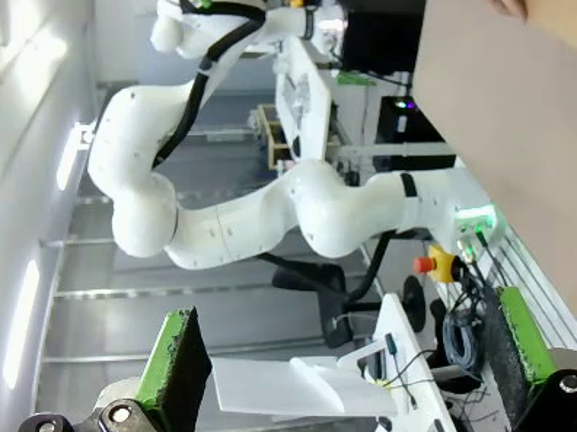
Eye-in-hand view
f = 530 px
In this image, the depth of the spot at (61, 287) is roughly 3.545 m.
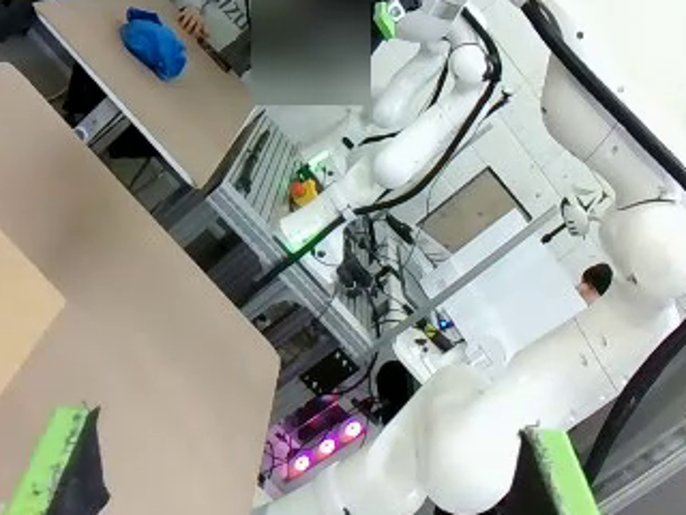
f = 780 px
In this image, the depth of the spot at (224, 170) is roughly 1.896 m.
